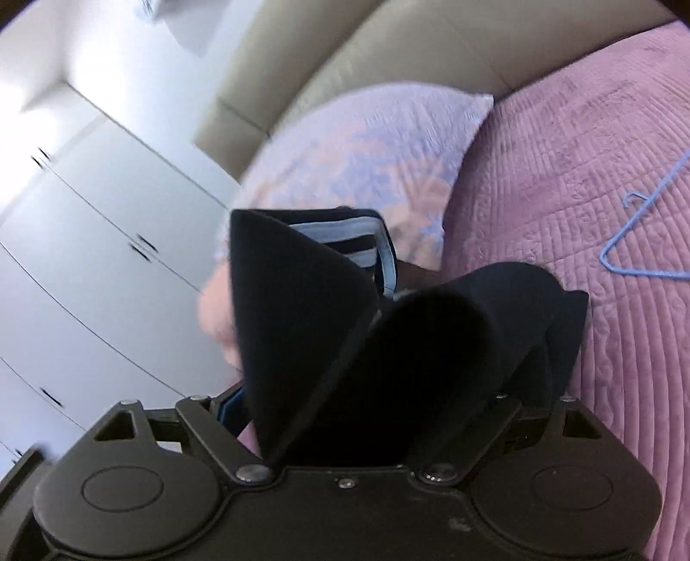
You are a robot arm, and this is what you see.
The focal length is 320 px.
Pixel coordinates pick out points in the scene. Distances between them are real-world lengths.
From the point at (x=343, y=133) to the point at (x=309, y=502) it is 48 centimeters.
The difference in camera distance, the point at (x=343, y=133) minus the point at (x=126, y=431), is 36 centimeters.
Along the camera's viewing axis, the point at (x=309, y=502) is 5 centimeters out.
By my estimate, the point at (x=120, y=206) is 130 centimeters from the camera.
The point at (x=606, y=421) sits 14 centimeters from the camera.
